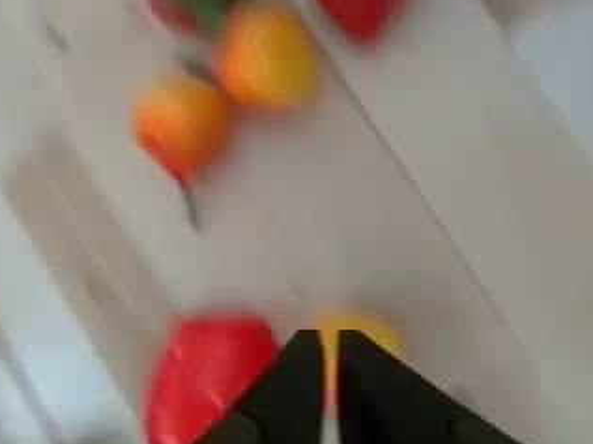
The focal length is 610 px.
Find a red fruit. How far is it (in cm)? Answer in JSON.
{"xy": [202, 379], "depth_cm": 19.6}
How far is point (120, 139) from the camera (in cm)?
21.9
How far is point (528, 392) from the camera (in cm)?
18.2
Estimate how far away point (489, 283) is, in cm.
18.2
